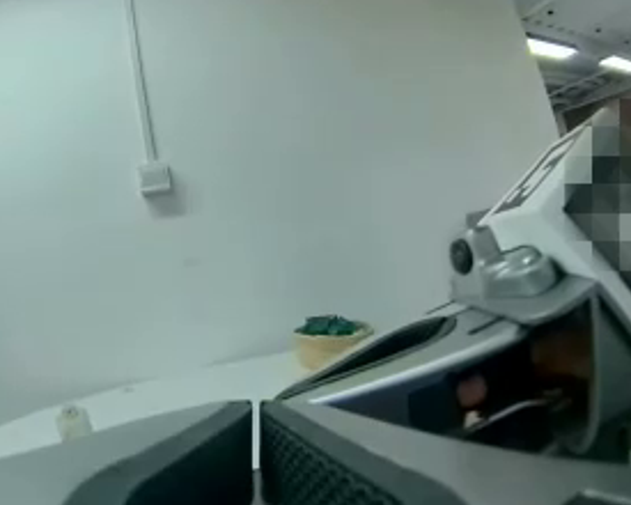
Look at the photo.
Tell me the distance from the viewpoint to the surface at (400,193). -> 125.8 cm
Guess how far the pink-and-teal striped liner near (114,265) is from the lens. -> pink-and-teal striped liner not visible
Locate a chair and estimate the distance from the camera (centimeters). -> no chair visible
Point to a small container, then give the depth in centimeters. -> (76,423), 55.3 cm
